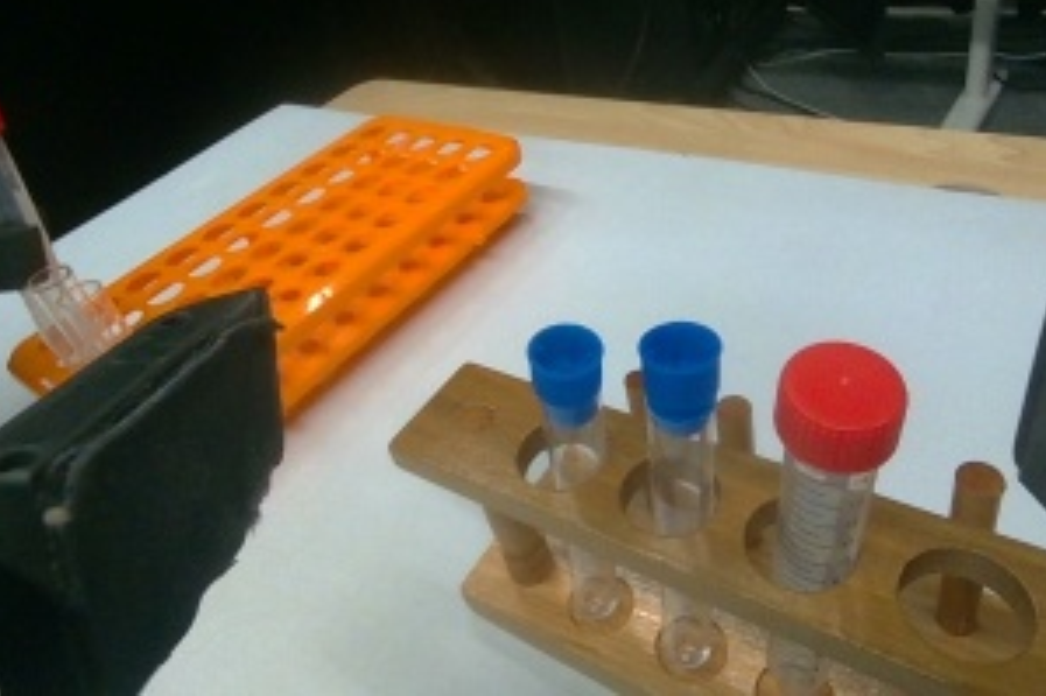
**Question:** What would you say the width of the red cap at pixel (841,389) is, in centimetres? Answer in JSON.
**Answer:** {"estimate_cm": 2.0}

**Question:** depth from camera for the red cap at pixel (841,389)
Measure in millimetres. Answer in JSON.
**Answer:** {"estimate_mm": 125}

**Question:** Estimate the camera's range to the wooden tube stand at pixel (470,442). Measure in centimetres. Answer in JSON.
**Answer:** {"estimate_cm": 19.5}

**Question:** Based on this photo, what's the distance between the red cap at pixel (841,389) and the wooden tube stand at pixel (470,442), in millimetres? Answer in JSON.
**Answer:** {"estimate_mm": 102}

